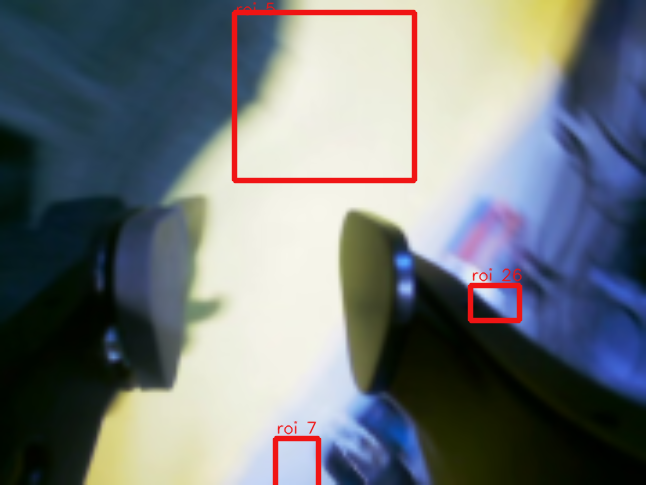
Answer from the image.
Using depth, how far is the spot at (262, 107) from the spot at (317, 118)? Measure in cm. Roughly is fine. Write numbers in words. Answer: Four centimetres.
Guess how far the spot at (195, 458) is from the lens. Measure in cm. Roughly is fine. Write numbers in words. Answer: Twenty-five centimetres.
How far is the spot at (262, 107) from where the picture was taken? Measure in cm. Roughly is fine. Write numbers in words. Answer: Twenty centimetres.
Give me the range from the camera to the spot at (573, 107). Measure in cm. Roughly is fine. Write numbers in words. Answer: Fifty-two centimetres.
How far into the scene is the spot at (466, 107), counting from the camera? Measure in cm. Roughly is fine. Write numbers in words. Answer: Thirty-four centimetres.
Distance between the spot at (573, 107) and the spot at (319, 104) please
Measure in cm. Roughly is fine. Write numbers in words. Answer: Forty-one centimetres.
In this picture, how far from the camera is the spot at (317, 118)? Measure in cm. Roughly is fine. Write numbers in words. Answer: Twenty-three centimetres.
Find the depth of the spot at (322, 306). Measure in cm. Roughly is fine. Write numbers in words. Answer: Twenty-nine centimetres.
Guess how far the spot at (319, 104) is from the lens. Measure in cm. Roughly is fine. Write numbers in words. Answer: Twenty-two centimetres.
